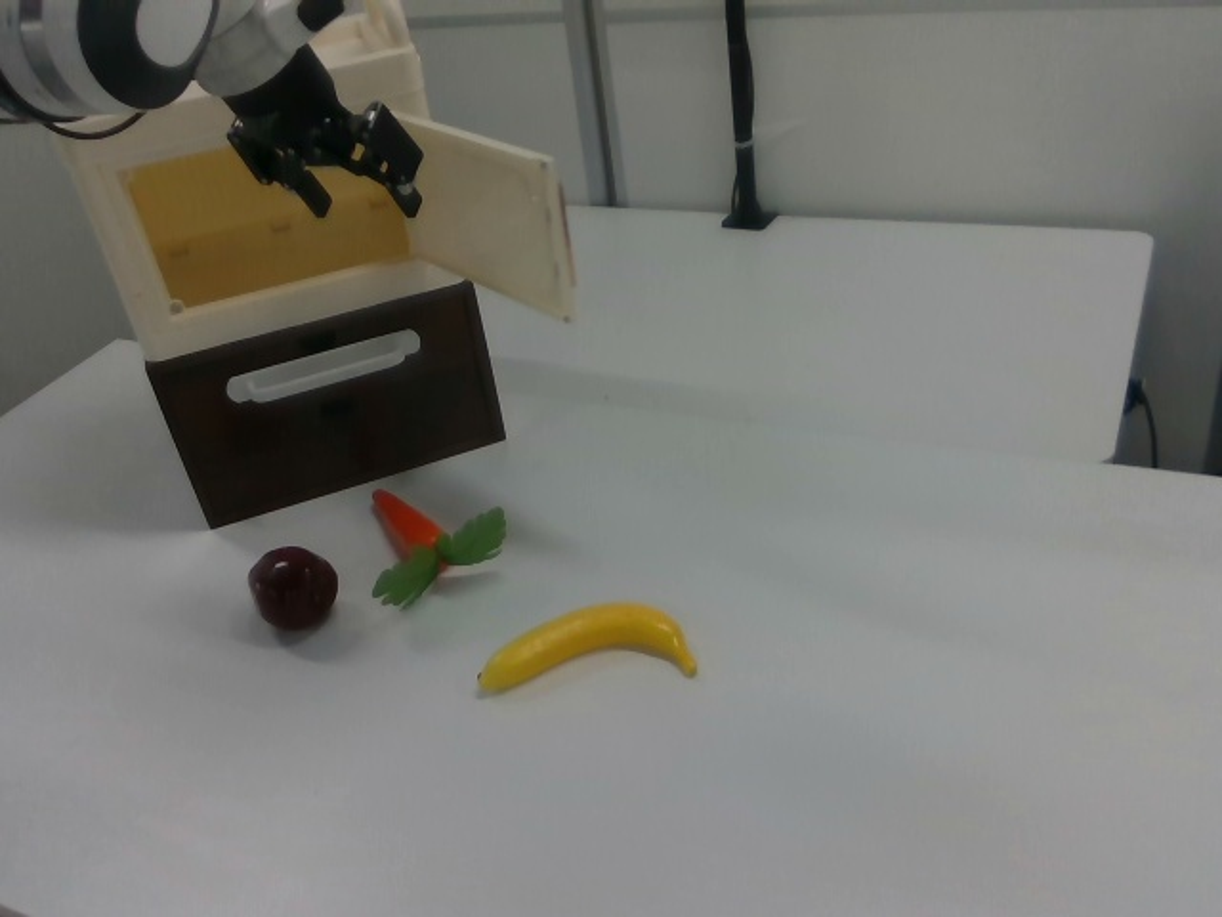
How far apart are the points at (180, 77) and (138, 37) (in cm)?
3.8
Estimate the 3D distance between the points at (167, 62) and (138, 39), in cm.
2.3
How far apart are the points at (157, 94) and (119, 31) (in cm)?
4.4
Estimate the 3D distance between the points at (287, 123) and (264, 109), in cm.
1.9
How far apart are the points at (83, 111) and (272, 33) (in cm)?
14.2
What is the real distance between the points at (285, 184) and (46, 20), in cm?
28.9
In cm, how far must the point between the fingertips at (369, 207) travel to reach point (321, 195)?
4.6
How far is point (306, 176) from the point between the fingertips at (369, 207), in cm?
5.7
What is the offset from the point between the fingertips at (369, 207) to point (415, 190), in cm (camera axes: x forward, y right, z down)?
-3.8, 4.5, -0.6
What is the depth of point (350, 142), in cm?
88.9
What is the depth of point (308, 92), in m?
0.845
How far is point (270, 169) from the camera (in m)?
0.959
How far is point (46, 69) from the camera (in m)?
0.692
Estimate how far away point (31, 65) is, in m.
0.695
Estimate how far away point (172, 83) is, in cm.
71.5
